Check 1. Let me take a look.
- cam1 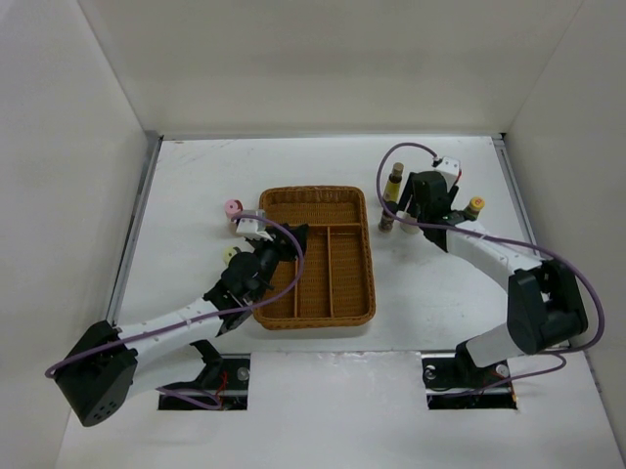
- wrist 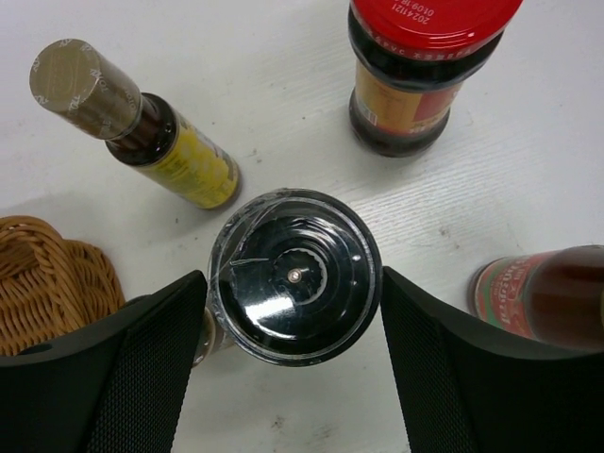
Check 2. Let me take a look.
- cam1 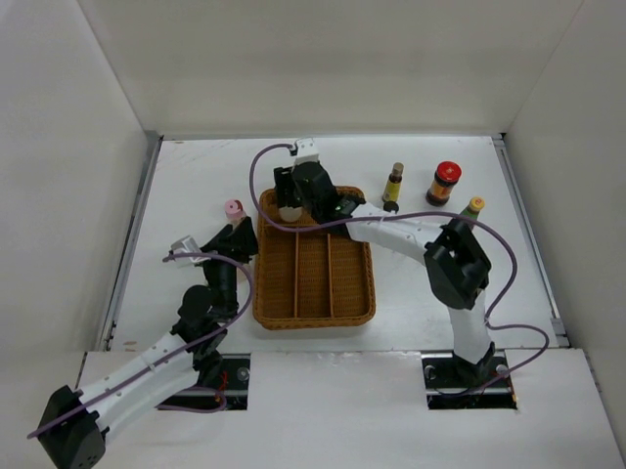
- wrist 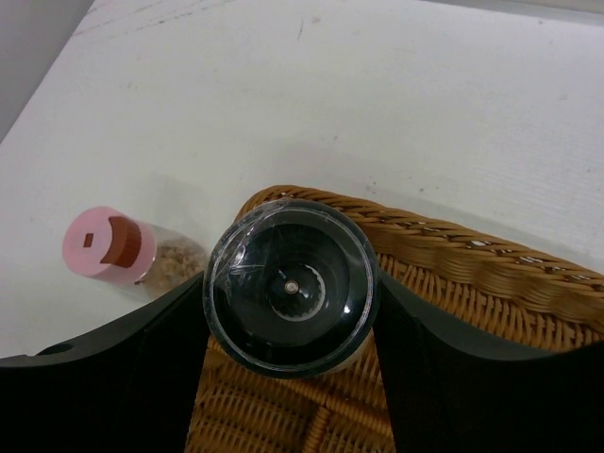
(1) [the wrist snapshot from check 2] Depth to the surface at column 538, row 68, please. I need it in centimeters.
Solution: roughly 32.5 cm
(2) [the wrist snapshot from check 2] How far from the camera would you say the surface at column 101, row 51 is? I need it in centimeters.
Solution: roughly 43.8 cm
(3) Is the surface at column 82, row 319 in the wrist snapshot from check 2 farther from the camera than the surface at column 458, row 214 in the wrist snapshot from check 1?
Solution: yes
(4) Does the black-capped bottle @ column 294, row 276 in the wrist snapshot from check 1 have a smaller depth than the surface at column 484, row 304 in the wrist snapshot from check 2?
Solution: yes
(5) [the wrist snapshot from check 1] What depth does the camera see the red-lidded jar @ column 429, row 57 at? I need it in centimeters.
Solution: roughly 13.9 cm
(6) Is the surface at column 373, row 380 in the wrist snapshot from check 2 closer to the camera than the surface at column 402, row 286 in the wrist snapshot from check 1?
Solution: no
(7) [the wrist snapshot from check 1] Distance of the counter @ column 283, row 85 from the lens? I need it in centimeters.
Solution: roughly 28.2 cm
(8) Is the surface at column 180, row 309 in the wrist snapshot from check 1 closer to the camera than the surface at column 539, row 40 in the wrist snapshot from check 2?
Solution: yes
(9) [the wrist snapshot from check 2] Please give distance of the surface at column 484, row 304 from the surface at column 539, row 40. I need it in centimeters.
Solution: roughly 24.9 cm
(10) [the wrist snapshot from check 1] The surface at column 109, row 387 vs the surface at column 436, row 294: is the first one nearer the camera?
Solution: yes
